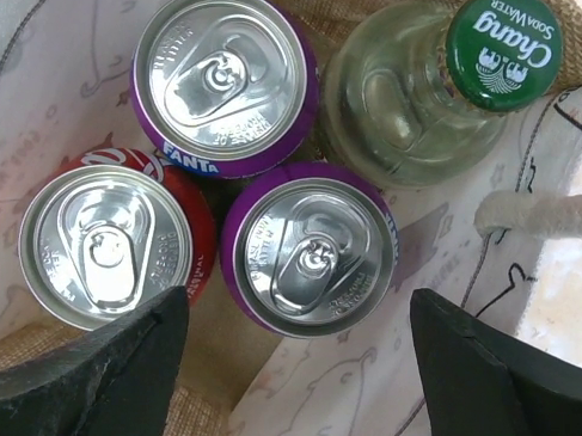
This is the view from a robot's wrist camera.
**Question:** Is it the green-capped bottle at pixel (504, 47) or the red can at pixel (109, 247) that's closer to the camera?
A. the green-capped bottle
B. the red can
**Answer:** A. the green-capped bottle

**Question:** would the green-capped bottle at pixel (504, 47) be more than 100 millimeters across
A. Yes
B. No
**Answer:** B. No

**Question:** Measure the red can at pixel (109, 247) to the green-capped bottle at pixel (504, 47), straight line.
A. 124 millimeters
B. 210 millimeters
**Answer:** A. 124 millimeters

